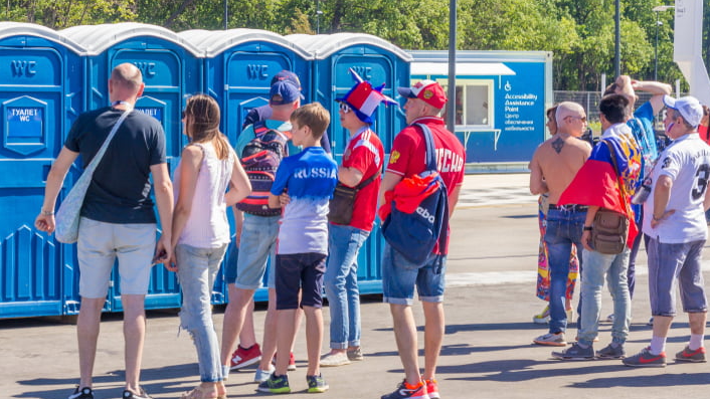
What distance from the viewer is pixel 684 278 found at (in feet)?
52.8

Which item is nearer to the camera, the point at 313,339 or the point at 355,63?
the point at 313,339

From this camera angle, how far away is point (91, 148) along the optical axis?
1304 cm

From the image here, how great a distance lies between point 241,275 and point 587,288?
2.86 m

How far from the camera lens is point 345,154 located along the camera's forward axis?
14501mm

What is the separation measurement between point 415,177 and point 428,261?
482 millimetres

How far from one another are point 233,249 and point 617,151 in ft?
8.31

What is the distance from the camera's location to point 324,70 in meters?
20.8

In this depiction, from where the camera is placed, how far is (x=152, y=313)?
2030 centimetres

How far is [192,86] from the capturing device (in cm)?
1968

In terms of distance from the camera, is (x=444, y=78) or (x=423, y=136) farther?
(x=444, y=78)

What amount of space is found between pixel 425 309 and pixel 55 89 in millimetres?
5601

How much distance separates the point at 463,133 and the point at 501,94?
132 centimetres

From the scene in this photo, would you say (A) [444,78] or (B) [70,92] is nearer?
(B) [70,92]

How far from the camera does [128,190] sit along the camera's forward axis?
13.1 metres

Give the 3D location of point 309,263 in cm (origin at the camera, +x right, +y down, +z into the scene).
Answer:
(-25, 35, 1385)

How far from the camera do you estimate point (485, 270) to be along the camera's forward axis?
26.5 metres

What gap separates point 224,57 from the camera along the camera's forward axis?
19.9 m

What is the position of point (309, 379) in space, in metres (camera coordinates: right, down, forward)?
(-0.26, 1.01, 14.11)

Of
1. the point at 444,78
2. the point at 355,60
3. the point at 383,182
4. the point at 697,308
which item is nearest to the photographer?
the point at 383,182

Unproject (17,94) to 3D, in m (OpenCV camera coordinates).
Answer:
(-2.46, -0.76, 18.36)

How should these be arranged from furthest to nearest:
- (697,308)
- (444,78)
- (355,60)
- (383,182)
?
(444,78), (355,60), (697,308), (383,182)

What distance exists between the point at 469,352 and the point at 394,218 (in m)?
3.77
